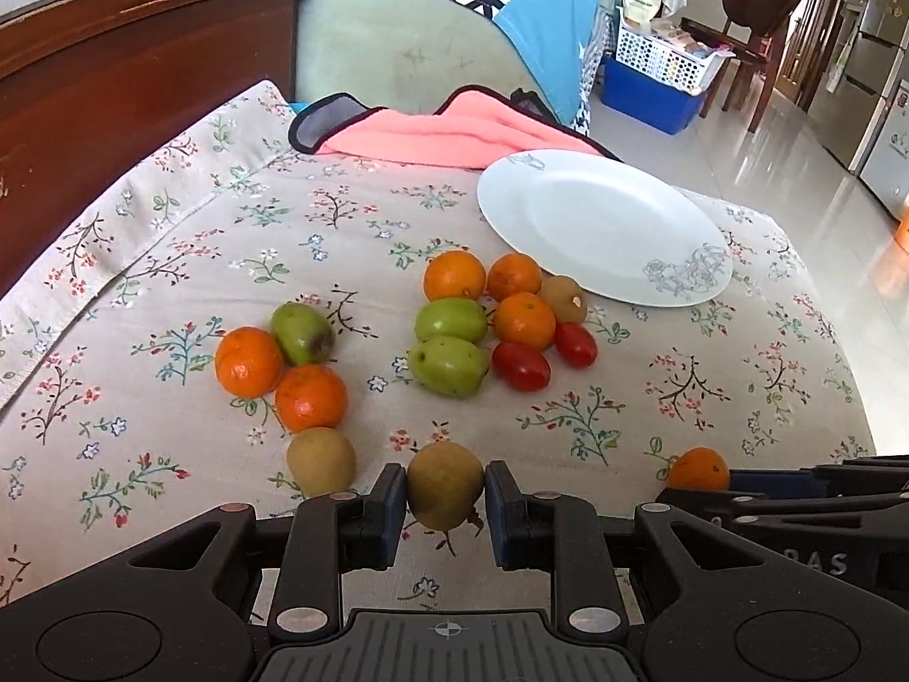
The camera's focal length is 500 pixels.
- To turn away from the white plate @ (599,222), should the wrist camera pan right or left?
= left
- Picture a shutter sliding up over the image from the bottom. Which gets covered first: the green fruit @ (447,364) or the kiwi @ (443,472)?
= the kiwi
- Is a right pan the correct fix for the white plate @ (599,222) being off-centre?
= yes
